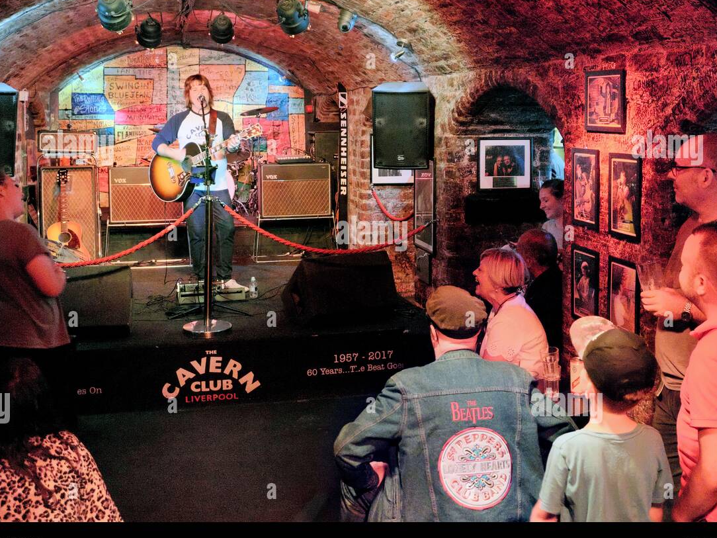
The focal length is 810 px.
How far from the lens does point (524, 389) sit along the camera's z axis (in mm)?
2221

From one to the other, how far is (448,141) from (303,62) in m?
4.42

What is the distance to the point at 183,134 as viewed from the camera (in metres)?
6.22

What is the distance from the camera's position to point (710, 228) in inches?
95.0

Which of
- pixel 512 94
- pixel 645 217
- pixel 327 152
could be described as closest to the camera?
pixel 645 217

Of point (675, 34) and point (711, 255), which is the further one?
point (675, 34)

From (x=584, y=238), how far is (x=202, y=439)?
2.66 meters

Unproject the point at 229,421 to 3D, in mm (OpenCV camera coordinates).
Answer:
(-820, 969, 5144)

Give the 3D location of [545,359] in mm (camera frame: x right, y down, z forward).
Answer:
(687, 333, 2962)

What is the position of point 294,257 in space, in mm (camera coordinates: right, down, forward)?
(-734, -129, 9310)

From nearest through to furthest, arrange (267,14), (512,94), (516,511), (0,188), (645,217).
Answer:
(516,511) → (0,188) → (645,217) → (512,94) → (267,14)

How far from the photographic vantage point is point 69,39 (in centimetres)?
885

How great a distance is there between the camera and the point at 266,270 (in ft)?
26.9

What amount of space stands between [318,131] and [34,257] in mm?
8601

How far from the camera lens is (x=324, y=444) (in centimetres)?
482

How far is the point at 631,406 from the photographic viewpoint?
7.13 ft

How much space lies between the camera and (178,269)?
27.9ft

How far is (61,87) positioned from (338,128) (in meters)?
4.29

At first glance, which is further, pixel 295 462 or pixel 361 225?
pixel 361 225

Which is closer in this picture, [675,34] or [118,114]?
[675,34]

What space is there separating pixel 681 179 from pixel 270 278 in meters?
4.93

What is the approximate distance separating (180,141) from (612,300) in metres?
3.41

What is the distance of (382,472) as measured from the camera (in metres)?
2.29
